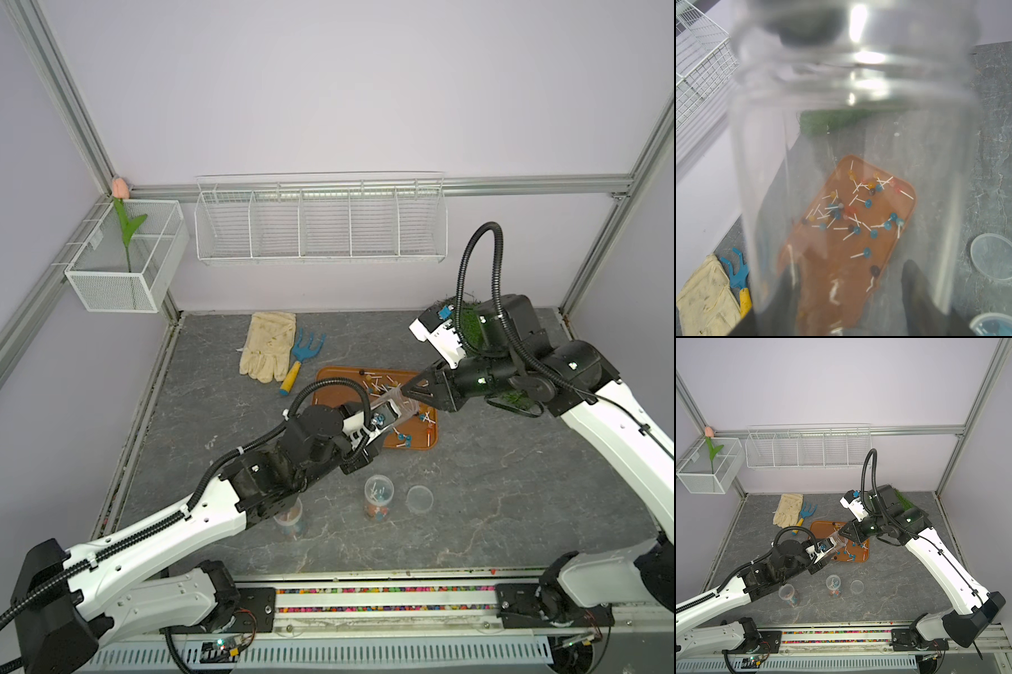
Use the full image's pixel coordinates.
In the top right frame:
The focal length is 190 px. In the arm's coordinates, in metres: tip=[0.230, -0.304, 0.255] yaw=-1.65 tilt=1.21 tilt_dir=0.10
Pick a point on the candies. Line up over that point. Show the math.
Candies: at (852, 210)
Spot straight below the gripper: (921, 312)
Offset right in the picture ≈ -0.091 m
Offset up in the picture ≈ 0.156 m
Picture right, in the arm's axes = (cos(yaw), sin(yaw)) = (cos(-1.65), sin(-1.65)) = (-0.079, -0.997)
Picture up, in the arm's axes = (-sin(yaw), cos(yaw)) = (0.997, -0.079)
Move = offset right × picture right + offset up × picture up = -0.091 × (-0.079, -0.997) + 0.156 × (0.997, -0.079) = (0.163, 0.078) m
Target = tip + move = (0.230, -0.304) + (0.163, 0.078) = (0.393, -0.226) m
Length of the move = √(0.163² + 0.078²) = 0.181 m
Already lined up (within 0.02 m)? 0.181 ≥ 0.02, so no
